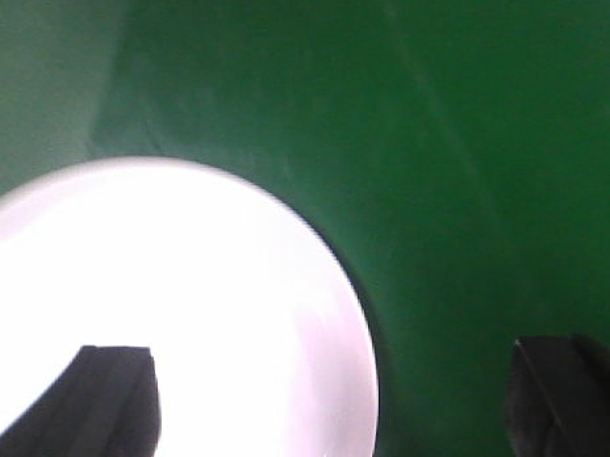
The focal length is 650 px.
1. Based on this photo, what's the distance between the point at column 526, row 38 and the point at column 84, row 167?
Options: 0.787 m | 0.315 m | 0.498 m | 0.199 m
0.199 m
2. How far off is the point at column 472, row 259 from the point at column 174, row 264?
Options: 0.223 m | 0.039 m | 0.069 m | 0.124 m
0.124 m
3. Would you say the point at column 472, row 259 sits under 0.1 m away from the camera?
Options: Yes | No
No
